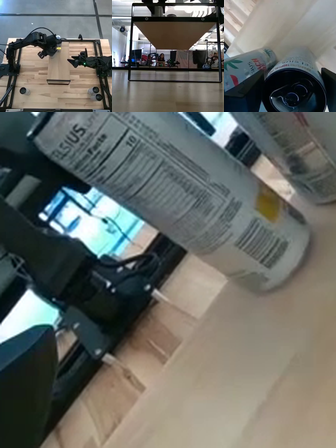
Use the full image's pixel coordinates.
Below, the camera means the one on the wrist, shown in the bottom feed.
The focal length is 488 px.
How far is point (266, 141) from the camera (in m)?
0.277
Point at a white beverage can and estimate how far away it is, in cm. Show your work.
Position in the image: (169, 163)
Endpoints: (149, 224), (207, 137)
Apparent size = √((207 − 149)² + (224 − 137)²) = 105 px
Actual size ≈ 5.1 cm
Depth = focal length × actual size / apparent size = 488 × 5.1 / 105 = 23.7 cm
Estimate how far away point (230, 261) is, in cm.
26.5
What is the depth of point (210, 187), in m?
0.238
